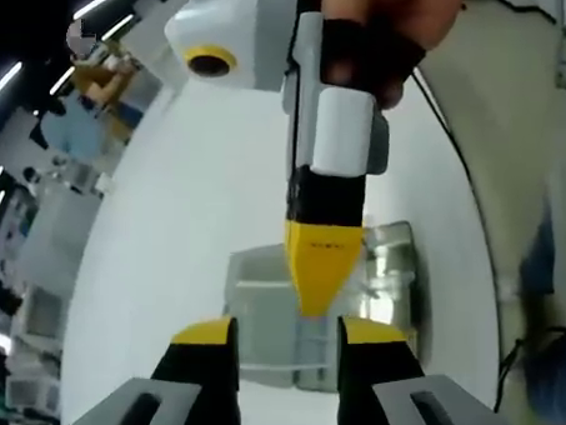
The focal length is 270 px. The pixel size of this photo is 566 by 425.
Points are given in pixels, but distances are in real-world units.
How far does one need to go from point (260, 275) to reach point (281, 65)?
0.898ft

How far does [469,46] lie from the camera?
4.087 feet

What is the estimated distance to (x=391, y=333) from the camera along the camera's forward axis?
9.0 cm

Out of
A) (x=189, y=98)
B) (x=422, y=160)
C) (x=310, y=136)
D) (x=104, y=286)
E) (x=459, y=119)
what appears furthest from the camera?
(x=459, y=119)

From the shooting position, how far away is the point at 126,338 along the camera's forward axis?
0.457 meters

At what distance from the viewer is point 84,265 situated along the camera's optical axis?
779mm

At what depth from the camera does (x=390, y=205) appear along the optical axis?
0.304 meters

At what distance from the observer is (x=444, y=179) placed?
277mm

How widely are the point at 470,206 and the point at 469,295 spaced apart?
10.0cm

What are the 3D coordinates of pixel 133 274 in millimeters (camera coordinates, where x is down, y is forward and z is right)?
(148, 542, -352)

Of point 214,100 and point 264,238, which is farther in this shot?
point 214,100

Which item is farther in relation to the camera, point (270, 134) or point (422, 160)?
point (270, 134)

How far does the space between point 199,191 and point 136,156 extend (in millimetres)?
582

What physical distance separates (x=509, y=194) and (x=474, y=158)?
255 mm

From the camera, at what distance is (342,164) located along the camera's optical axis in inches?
3.72

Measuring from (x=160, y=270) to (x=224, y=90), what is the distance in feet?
1.791

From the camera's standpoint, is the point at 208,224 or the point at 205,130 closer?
the point at 208,224

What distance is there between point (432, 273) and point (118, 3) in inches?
214.78

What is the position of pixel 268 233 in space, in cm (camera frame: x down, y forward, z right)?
(3.0, 38.5, -2.2)

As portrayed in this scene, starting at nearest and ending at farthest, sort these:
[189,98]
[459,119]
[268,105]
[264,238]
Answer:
[264,238], [268,105], [189,98], [459,119]

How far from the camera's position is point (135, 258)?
0.567 metres

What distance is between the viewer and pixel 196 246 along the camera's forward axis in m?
0.457

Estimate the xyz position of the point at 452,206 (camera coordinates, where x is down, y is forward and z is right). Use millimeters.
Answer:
(-5, 258, 193)
